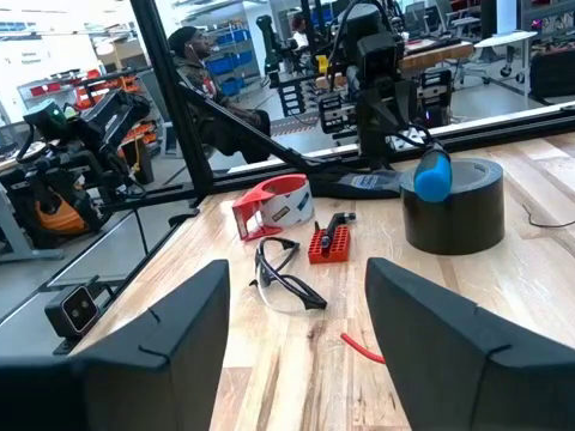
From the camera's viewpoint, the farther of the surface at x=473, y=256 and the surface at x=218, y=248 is the surface at x=218, y=248.
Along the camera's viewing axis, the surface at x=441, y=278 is 37.8cm out.
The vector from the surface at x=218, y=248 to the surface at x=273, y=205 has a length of 10.2cm.
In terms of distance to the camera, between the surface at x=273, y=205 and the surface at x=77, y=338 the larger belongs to the surface at x=273, y=205.
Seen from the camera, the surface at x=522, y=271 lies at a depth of 35.6cm.
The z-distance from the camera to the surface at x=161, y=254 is 56.8cm.
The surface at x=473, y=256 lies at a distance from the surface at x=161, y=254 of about 41.1cm.
